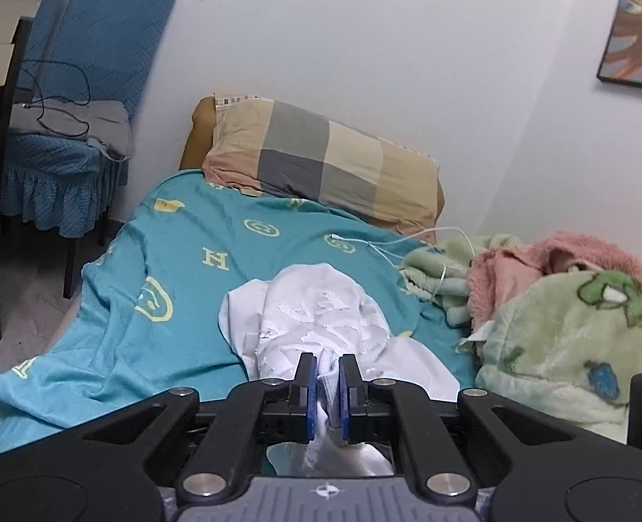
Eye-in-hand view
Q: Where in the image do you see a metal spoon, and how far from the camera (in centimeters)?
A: Metal spoon not visible
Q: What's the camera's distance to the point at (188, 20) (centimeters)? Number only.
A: 111.6
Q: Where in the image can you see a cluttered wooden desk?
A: No cluttered wooden desk in view
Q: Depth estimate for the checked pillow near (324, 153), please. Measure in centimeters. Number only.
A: 110.8
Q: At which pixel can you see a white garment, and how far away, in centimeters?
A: (319, 315), 45.4 centimeters
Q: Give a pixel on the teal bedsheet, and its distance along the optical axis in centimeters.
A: (190, 266), 59.0 centimeters
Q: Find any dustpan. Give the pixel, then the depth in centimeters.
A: No dustpan in view
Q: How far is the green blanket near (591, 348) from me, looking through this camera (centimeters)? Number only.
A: 46.4
